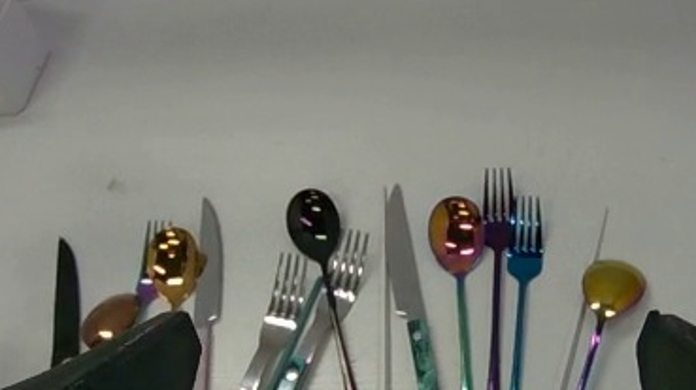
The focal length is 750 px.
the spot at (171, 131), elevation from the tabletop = 0.000 metres.
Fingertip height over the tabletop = 0.307 metres.
